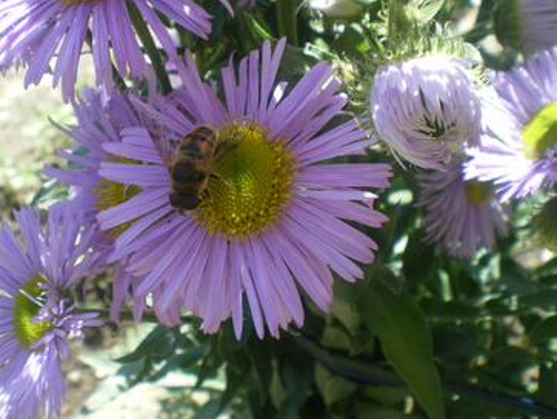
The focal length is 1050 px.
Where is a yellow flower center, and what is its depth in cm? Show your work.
Position in the image: (248, 188)
Opposite edges: (217, 234), (280, 139)
Size in the image = sqrt((280 - 217)^2 + (234 - 139)^2) = 114 px
Physical size: about 1.7 cm
Depth = focal length * physical size / size in the image = 1050 * 1.7 / 114 = 15.7 cm
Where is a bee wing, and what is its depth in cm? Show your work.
Position in the image: (157, 130)
Opposite edges: (133, 96), (171, 162)
Size in the image = sqrt((171 - 133)^2 + (162 - 96)^2) = 76 px
Physical size: about 1.1 cm
Depth = focal length * physical size / size in the image = 1050 * 1.1 / 76 = 15.2 cm
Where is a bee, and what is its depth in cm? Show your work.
Position in the image: (194, 156)
Opposite edges: (170, 204), (237, 117)
Size in the image = sqrt((237 - 170)^2 + (204 - 117)^2) = 110 px
Physical size: about 1.6 cm
Depth = focal length * physical size / size in the image = 1050 * 1.6 / 110 = 15.3 cm
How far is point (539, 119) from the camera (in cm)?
17.2
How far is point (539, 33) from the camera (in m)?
0.181
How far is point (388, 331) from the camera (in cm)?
17.3
